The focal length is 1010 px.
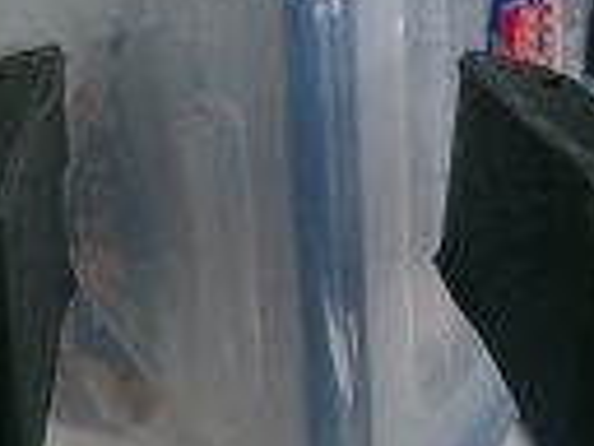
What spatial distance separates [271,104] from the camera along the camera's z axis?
0.344 ft

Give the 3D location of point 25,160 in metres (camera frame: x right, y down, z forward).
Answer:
(-0.024, -0.006, 0.087)

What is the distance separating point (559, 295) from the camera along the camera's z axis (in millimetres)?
87

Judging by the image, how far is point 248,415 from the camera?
4.78 inches

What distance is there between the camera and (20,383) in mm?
83

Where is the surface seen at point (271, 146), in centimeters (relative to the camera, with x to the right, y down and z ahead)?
(-0.3, -0.8, 10.6)

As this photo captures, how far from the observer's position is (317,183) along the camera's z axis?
10.5 centimetres

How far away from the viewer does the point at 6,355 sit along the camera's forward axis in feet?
0.264

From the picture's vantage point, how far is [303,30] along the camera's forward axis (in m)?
0.102

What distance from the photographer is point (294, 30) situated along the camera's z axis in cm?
10.2

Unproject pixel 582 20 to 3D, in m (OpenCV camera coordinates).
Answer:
(0.050, -0.036, 0.184)

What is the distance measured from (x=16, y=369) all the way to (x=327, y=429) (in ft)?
0.140

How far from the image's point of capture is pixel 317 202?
0.106 meters
